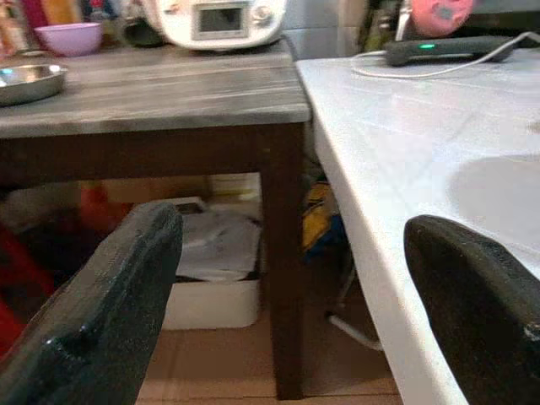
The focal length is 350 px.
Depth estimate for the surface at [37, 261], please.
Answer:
about 95.0cm
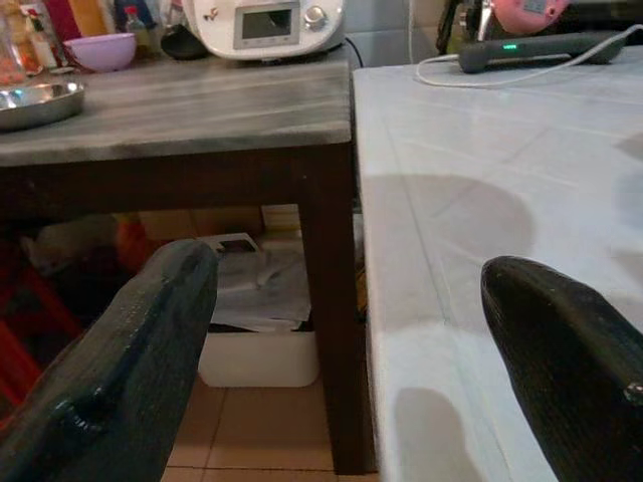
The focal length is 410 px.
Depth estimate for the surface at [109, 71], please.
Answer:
about 86.6cm
